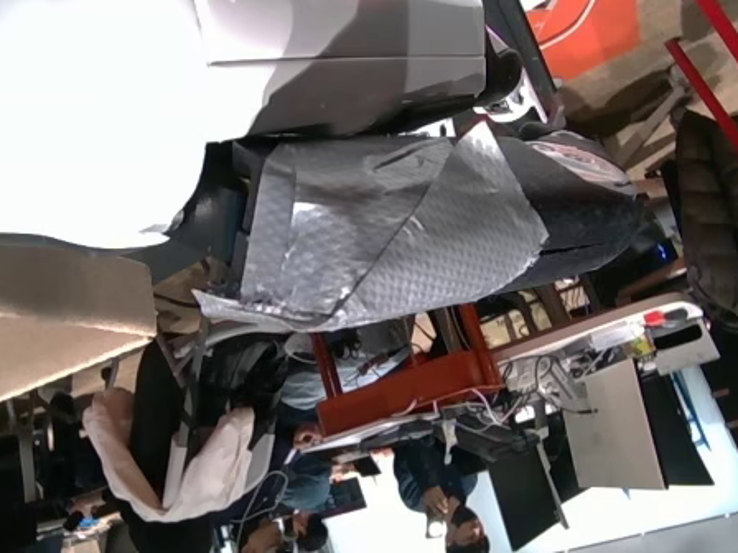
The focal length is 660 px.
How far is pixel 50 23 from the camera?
9.4 cm

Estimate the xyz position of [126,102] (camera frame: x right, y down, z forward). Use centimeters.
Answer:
(-4.0, -2.9, 10.5)

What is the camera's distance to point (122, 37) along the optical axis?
101 millimetres

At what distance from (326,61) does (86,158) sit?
49 millimetres

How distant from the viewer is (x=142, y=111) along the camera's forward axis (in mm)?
107

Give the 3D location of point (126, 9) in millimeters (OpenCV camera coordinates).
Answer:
(-38, -42, 100)

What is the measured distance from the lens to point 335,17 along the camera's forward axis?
0.126 meters

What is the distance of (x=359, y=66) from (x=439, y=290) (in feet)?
0.158

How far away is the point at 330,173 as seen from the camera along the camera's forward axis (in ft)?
0.425

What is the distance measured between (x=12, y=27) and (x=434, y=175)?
81mm

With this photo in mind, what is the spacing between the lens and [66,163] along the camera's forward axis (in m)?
0.105

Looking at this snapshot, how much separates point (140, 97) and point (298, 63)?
31 mm

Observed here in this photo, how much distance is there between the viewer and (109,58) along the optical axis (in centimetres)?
10.0

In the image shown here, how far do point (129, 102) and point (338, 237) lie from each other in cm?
4.5

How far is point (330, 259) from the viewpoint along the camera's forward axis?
0.419 ft

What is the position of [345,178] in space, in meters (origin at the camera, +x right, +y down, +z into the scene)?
(-0.005, -0.019, 0.130)

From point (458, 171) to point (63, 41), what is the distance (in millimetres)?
79

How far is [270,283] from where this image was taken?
0.128 meters
